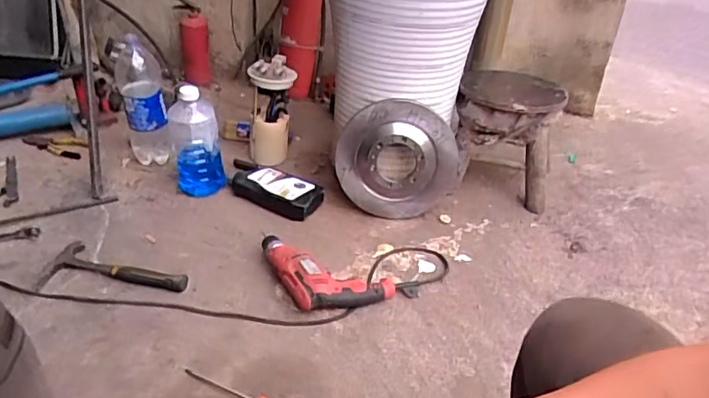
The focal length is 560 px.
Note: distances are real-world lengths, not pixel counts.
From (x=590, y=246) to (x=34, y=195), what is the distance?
1.334 metres

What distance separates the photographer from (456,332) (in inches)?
41.62

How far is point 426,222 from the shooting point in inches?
53.94

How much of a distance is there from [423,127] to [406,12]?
0.855 ft

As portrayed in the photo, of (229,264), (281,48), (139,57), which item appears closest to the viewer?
(229,264)

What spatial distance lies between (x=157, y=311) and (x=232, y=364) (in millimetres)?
218

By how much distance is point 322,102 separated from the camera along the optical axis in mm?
2001

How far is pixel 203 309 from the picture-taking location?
42.04 inches

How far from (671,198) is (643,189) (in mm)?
75

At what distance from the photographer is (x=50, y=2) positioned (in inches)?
67.64

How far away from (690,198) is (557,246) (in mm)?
514

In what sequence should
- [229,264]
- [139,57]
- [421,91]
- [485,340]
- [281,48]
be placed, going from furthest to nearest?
[281,48] > [421,91] > [139,57] > [229,264] > [485,340]

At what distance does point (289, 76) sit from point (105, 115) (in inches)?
24.99

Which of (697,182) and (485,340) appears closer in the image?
(485,340)

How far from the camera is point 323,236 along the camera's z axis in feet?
4.231

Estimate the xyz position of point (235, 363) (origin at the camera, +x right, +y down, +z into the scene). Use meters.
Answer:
(-0.200, 0.276, 0.936)

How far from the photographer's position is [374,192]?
53.50 inches

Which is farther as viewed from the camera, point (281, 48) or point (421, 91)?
point (281, 48)

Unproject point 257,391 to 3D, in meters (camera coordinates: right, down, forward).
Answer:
(-0.159, 0.316, 0.913)

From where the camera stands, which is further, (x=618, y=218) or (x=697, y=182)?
(x=697, y=182)

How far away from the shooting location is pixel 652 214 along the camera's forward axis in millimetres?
1429

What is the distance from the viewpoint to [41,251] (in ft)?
3.823

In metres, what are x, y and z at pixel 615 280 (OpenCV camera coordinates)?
(0.568, 0.177, 1.211)
